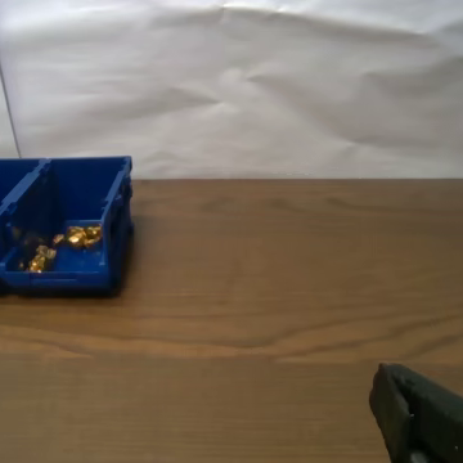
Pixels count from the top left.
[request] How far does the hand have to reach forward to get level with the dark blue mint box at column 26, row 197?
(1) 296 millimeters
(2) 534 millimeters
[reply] 1
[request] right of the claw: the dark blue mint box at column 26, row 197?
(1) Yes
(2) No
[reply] 2
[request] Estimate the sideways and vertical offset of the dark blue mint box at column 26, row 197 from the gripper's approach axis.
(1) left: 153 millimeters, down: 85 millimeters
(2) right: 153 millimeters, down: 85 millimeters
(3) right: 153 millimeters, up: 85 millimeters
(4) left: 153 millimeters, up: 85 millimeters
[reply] 1
